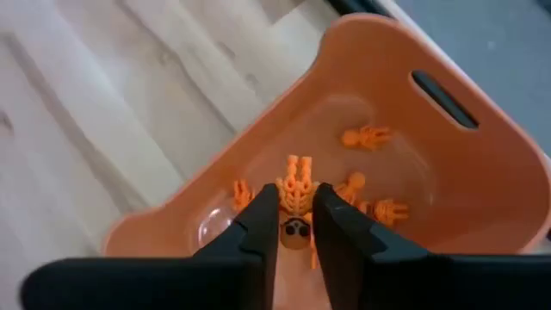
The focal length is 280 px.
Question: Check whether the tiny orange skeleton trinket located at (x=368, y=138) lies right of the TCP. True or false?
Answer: True.

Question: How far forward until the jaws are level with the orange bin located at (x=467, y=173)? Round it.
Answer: 6 cm.

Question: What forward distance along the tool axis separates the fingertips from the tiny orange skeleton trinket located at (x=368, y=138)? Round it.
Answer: 10 cm.

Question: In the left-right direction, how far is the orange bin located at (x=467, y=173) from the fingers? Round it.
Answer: Right 11 cm.

